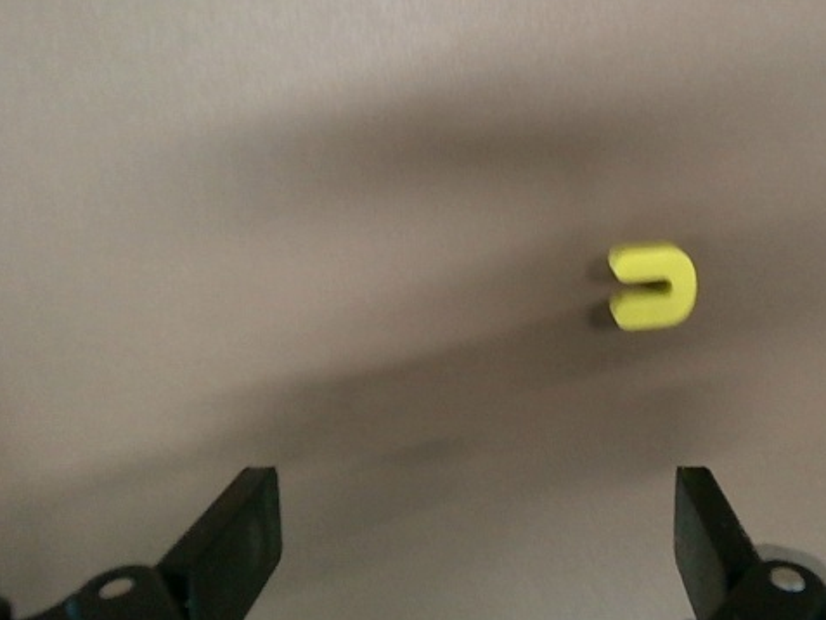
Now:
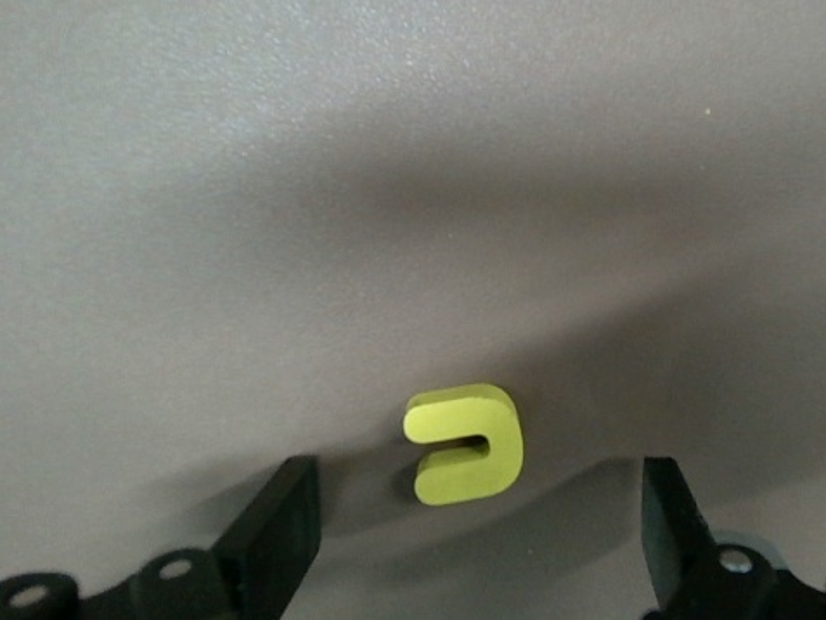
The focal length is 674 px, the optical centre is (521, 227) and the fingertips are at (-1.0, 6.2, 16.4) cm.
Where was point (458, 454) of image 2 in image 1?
[645, 294]
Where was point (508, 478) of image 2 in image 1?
[682, 314]
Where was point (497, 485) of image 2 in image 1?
[674, 320]
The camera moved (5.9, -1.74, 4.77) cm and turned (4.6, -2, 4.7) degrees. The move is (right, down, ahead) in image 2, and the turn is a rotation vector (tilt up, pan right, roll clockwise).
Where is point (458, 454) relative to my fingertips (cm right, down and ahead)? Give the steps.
Same point in image 1: (645, 294)
Lens distortion: small
Corrected for the turn = (645, 294) rotated by (-4.6, 2, -4.7) degrees = (678, 338)
Shift in x = 678 - 458 = 220 px
Pixels from centre = 678 - 521 = 157 px
Depth = (focal length · move right - pixels from centre · move ahead) / shift = (674 · 5.9 - 157 · 4.77) / 220 = (3976.6 - 748.89) / 220 = 3227.71 / 220 = 14.7 cm
Right of the camera = (x - centre x) · depth / focal length = (458 - 521) · 14.7 / 674 = -1.4 cm
Down from the camera = (y - centre y) · depth / focal length = (454 - 227) · 14.7 / 674 = 5.0 cm
Offset = (right, down, depth) - fingertips = (-1.4, 5.0, 14.7) - (-1.0, 6.2, 16.4) = (-0.4, -1.2, -1.7) cm
Would closing now pinch that exact spot? maybe
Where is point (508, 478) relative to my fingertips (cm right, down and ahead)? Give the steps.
Same point in image 1: (682, 314)
Lens distortion: small
Corrected for the turn = (682, 314) rotated by (-4.6, 2, -4.7) degrees = (718, 356)
Shift in x = 718 - 508 = 210 px
Pixels from centre = 718 - 521 = 197 px
Depth = (focal length · move right - pixels from centre · move ahead) / shift = (674 · 5.9 - 197 · 4.77) / 210 = (3976.6 - 939.69) / 210 = 3036.91 / 210 = 14.5 cm
Right of the camera = (x - centre x) · depth / focal length = (508 - 521) · 14.5 / 674 = -0.3 cm
Down from the camera = (y - centre y) · depth / focal length = (478 - 227) · 14.5 / 674 = 5.4 cm
Offset = (right, down, depth) - fingertips = (-0.3, 5.4, 14.5) - (-1.0, 6.2, 16.4) = (0.7, -0.8, -1.9) cm
Would closing now pinch that exact spot? yes
